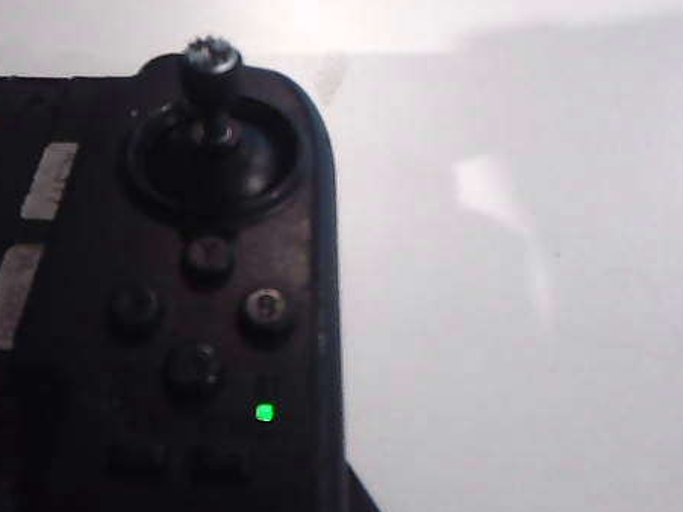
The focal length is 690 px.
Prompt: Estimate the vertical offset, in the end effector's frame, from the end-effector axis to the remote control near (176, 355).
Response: up 1.8 cm

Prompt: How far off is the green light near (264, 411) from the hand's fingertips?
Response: 1.8 cm

